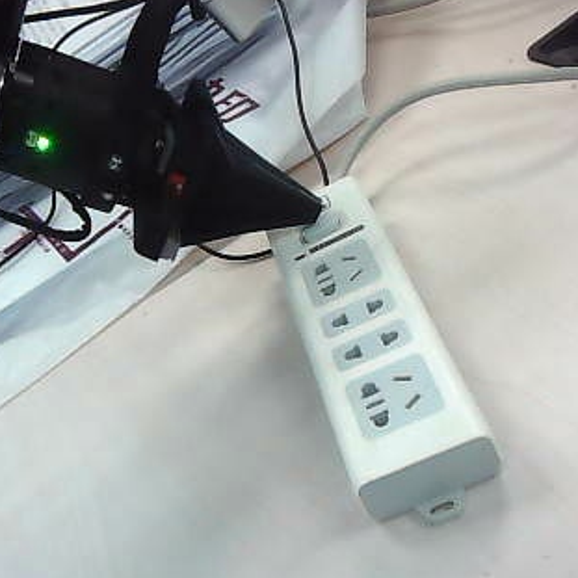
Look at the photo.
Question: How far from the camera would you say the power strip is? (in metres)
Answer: 0.328 metres

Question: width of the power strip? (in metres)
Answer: 0.054 metres

